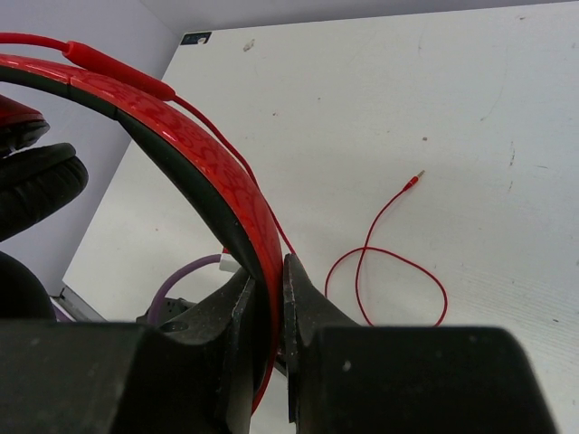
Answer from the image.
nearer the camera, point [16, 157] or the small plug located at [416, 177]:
Point [16, 157]
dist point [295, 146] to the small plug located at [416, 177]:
21.9 centimeters
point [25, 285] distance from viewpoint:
16.2 centimeters
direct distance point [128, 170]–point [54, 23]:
33.1 centimeters
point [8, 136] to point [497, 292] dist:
43.7 centimeters
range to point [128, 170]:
85.4 centimeters
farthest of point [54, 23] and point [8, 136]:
Point [54, 23]
